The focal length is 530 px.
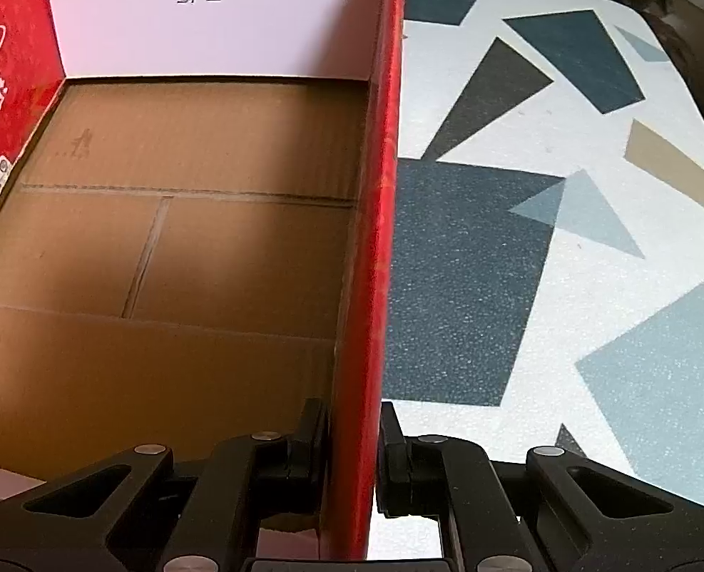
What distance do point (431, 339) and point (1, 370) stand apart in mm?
183

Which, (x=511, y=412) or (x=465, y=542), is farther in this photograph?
(x=511, y=412)

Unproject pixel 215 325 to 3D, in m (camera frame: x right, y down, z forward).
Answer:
(-0.052, 0.015, 0.197)

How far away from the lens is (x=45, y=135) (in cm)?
24.5

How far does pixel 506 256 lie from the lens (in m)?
0.253

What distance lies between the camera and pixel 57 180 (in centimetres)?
22.9

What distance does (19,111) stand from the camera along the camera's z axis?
22.4cm

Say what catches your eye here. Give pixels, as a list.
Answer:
- stiff box [366, 217]

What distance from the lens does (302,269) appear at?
8.31 inches

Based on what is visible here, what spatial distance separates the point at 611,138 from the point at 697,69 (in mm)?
976

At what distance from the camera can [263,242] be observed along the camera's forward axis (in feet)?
0.708

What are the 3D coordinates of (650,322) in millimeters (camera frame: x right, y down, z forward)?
(149, 18, 234)

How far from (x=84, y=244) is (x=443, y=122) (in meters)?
0.213

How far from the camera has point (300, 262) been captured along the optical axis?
0.213 m

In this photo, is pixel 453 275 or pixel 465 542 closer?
pixel 465 542

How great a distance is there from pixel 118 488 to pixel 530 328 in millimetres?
199

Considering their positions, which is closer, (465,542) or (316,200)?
(465,542)

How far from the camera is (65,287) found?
20.0 cm
